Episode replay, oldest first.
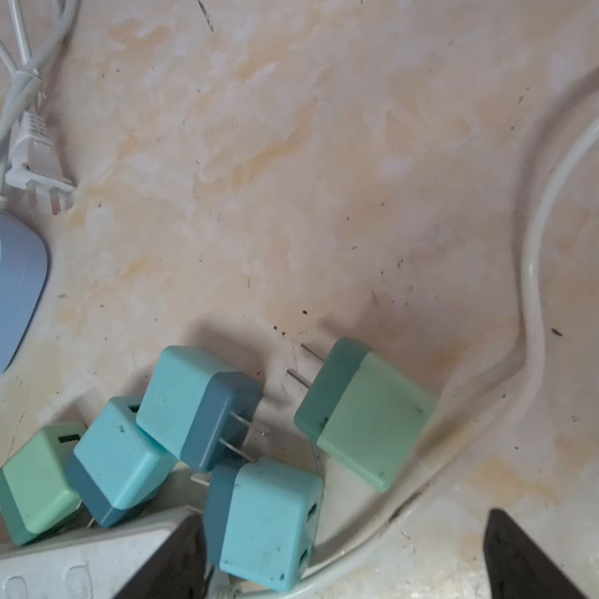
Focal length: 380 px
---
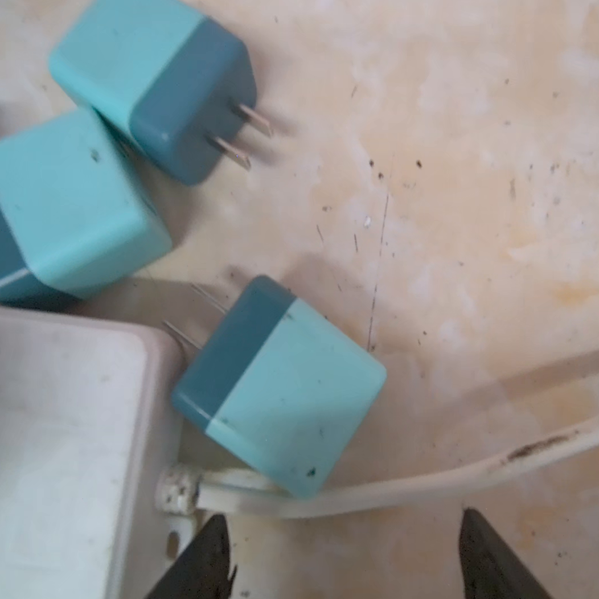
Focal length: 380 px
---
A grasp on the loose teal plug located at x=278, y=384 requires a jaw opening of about 1.7 in.
